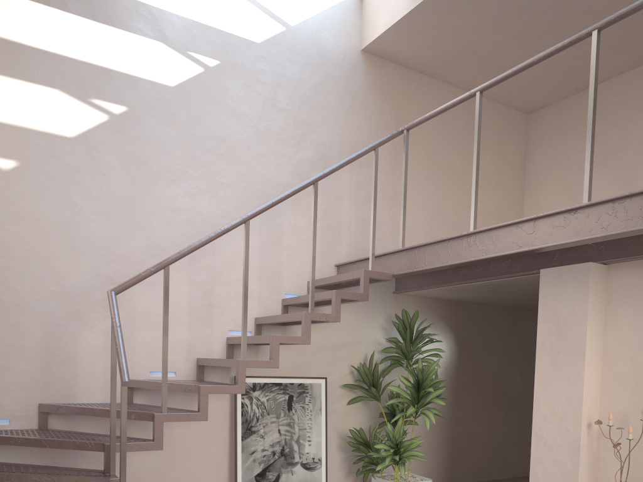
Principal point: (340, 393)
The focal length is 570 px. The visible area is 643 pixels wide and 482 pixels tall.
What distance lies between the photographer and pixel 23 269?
13.2ft

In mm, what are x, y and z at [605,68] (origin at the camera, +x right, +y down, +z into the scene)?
(2573, -3159, 5542)

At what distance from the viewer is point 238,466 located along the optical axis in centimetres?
481

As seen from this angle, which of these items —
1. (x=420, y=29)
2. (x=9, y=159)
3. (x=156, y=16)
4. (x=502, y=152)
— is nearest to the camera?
(x=9, y=159)

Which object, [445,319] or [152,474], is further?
[445,319]

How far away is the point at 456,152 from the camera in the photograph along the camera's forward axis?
607 centimetres

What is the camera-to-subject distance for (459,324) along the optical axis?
6240mm

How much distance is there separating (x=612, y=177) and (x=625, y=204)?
10.7 feet

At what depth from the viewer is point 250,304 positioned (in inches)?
194

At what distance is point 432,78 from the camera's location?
583 centimetres

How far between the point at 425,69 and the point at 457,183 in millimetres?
1145

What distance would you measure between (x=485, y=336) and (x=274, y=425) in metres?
2.83

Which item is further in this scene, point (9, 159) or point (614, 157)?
point (614, 157)

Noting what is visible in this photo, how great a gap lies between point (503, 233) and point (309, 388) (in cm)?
225

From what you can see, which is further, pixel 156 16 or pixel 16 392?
pixel 156 16

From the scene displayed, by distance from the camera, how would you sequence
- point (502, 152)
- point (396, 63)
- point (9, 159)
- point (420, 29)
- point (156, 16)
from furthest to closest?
1. point (502, 152)
2. point (396, 63)
3. point (420, 29)
4. point (156, 16)
5. point (9, 159)

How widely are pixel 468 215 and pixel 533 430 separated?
10.0 ft

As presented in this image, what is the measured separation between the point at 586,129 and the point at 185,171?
13.7 feet

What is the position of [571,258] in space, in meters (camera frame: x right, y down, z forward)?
(1.63, -0.95, 4.02)

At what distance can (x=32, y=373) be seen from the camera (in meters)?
4.09

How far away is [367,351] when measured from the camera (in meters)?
5.62

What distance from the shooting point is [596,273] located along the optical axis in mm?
3742

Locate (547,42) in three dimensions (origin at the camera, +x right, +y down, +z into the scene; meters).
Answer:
(1.86, -3.16, 5.13)
